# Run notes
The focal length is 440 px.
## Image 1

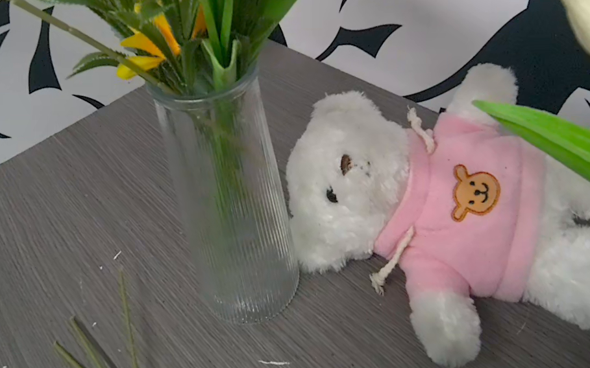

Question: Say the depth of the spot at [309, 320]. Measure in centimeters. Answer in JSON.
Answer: {"value_cm": 35.5}

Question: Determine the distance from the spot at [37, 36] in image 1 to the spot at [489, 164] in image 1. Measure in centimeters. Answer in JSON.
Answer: {"value_cm": 57.1}

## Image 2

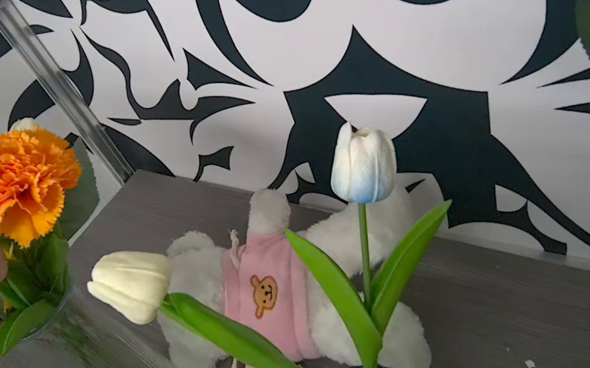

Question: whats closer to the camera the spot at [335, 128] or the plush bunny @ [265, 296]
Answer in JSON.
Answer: {"value": "plush bunny @ [265, 296]"}

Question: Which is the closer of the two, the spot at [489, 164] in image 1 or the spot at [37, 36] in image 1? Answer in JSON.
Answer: {"value": "spot at [489, 164] in image 1"}

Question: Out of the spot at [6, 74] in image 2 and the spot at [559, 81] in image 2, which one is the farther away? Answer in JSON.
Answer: {"value": "spot at [6, 74] in image 2"}

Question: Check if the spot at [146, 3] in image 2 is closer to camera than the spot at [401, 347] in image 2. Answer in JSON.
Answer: {"value": false}

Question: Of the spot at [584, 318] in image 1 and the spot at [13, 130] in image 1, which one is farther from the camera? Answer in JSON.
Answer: {"value": "spot at [13, 130] in image 1"}

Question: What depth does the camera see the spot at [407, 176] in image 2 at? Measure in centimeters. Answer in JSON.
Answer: {"value_cm": 51.8}

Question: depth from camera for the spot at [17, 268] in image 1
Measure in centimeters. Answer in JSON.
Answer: {"value_cm": 41.5}

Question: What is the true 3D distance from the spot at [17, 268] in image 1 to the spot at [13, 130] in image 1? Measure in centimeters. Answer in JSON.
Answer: {"value_cm": 26.4}

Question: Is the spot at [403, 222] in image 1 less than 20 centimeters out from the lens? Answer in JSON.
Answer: {"value": false}

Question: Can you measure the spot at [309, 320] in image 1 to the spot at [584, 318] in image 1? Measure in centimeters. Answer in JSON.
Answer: {"value_cm": 18.6}

